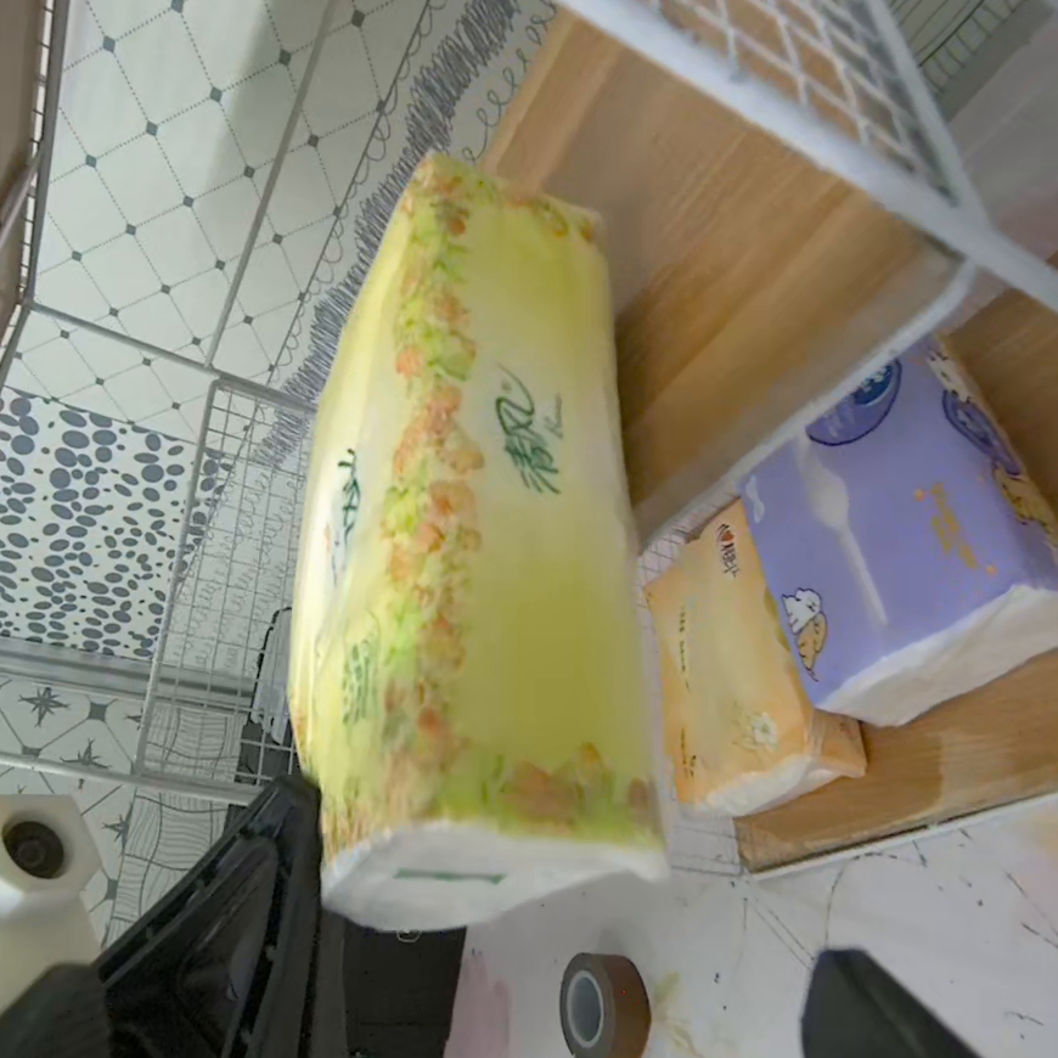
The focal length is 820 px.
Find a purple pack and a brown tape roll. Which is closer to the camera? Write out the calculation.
Purple pack: pixel (923, 573), depth ≈ 30.3 cm
Brown tape roll: pixel (598, 1003), depth ≈ 48.0 cm
Comparison: 30.3 < 48.0
Closer: purple pack
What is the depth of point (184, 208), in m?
0.500
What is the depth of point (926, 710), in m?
0.350
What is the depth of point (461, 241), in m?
0.154
